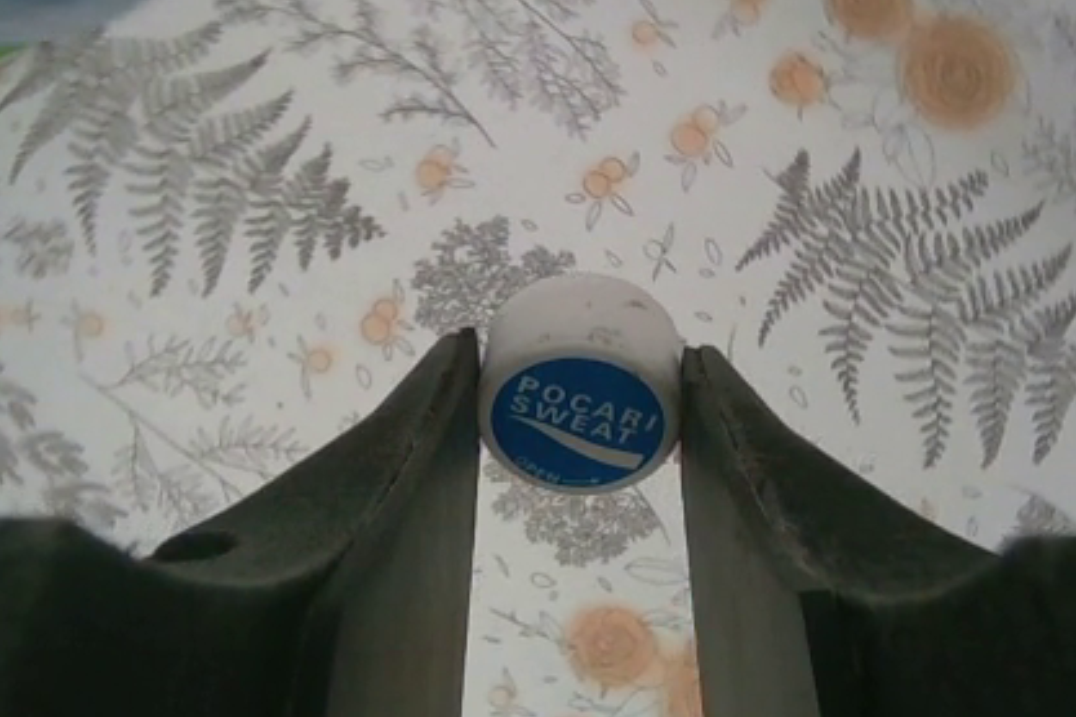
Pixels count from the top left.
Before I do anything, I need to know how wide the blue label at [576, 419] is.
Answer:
Around 2.4 cm across.
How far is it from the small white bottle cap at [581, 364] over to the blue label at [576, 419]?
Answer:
About 0.9 cm, straight-line.
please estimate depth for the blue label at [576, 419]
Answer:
About 14.1 cm from the camera.
